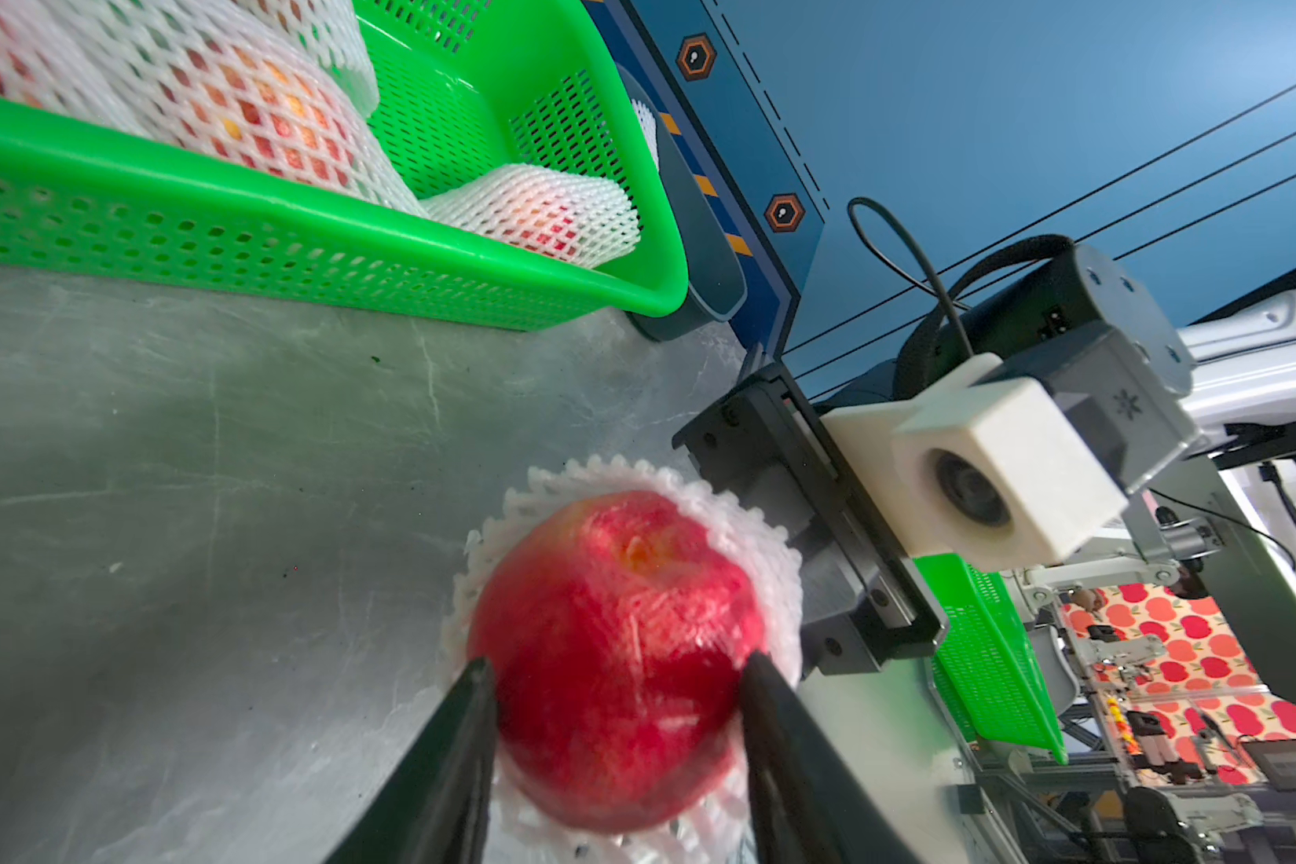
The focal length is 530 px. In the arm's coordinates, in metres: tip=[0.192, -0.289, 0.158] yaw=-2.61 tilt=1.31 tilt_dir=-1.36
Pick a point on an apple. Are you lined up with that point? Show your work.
Apple: pixel (612, 657)
Where the gripper would land if lowered straight down: (623, 682)
Gap right in the picture ≈ -0.013 m
Gap up in the picture ≈ 0.000 m
Picture right, in the arm's axes = (cos(yaw), sin(yaw)) = (cos(-2.61), sin(-2.61)) = (-0.862, -0.507)
Picture up, in the arm's axes = (-sin(yaw), cos(yaw)) = (0.507, -0.862)
Move = gap right * picture right + gap up * picture up = -0.013 * (-0.862, -0.507) + 0.000 * (0.507, -0.862) = (0.011, 0.007) m
New position = tip + move = (0.192, -0.289) + (0.011, 0.007) = (0.203, -0.282) m
Length of the move = sqrt(0.011^2 + 0.007^2) = 0.013 m
Lined up (within 0.02 m)? 0.013 < 0.02, so yes
